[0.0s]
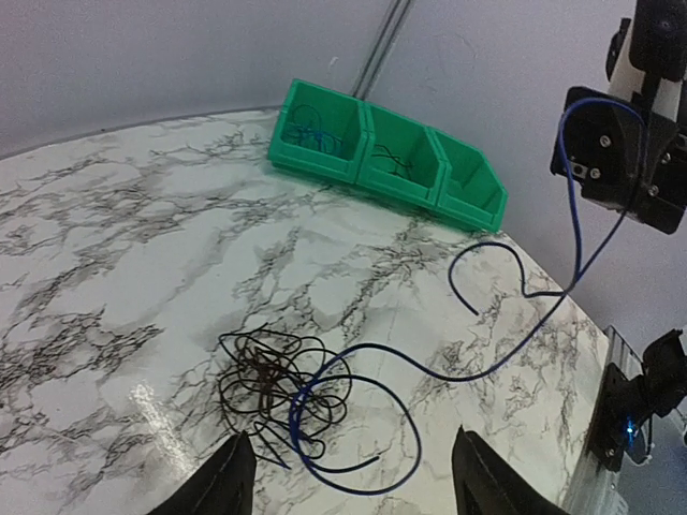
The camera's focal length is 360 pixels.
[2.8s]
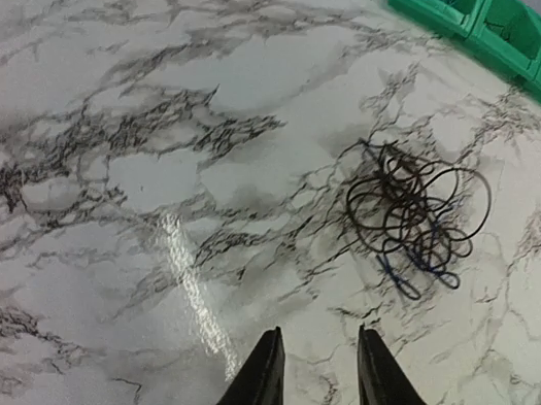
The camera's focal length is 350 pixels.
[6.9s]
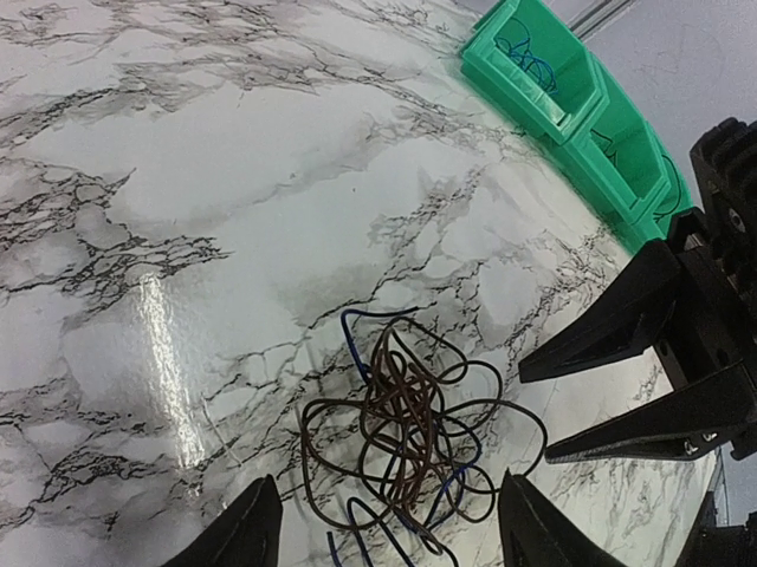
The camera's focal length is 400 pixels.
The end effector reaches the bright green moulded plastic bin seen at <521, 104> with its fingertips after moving 115 millimeters right, 107 millimeters up and 285 millimeters forward.
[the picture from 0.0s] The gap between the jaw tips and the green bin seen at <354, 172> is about 411 millimeters.
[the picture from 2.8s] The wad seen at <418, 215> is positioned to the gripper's right.
